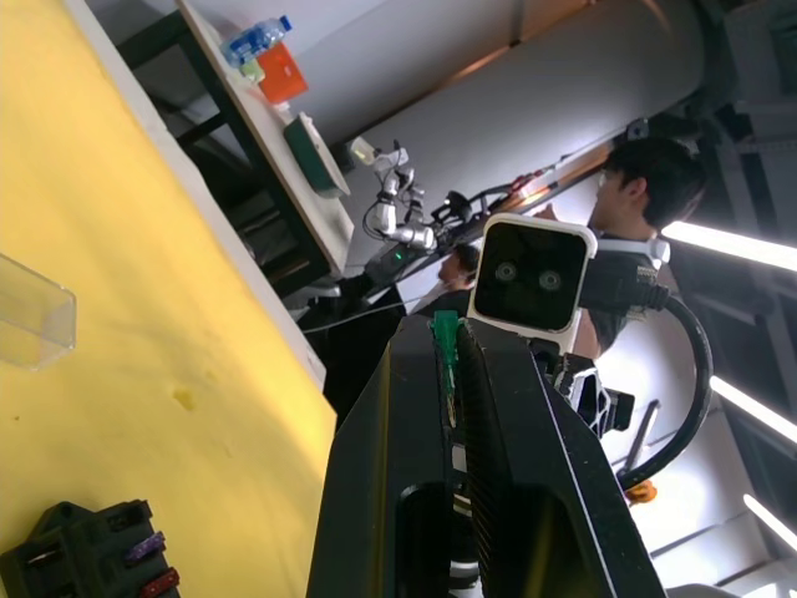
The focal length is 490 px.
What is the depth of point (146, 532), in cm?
19.8
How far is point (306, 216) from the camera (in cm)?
133.5
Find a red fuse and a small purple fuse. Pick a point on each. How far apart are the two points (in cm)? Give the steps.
Red fuse: pixel (169, 579), depth ≈ 19.2 cm
Small purple fuse: pixel (156, 542), depth ≈ 19.6 cm
Gap across the image ≈ 1.5 cm
Depth gap = 19.6 - 19.2 = 0.4 cm
Distance = sqrt(gap across the image^2 + depth gap^2) = sqrt(1.5^2 + 0.4^2) = 1.6 cm
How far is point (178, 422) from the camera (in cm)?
30.8
